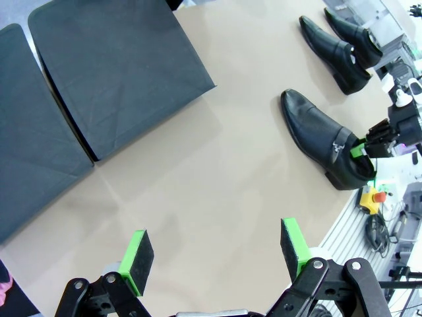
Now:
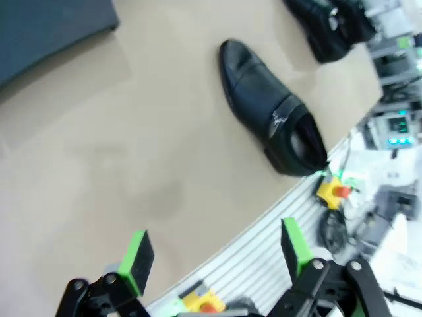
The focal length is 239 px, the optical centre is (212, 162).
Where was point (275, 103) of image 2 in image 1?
[333, 135]
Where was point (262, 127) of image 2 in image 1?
[325, 155]
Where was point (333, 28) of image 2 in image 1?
[353, 62]
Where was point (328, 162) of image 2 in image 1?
[375, 172]
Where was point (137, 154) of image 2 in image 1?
[241, 193]
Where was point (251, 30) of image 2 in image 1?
[296, 78]
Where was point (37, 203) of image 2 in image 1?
[161, 247]
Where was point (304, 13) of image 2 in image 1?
[329, 54]
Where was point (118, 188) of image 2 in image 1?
[230, 223]
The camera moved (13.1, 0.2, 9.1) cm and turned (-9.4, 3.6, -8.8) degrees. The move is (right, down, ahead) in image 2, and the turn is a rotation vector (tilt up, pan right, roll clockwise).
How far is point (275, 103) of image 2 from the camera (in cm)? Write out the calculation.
Same point in image 1: (333, 135)
Lens distortion: too large to triangulate
Estimated depth ≈ 36.1 cm
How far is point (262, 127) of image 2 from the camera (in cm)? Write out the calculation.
Same point in image 1: (325, 155)
Lens distortion: too large to triangulate
Estimated depth ≈ 37.9 cm
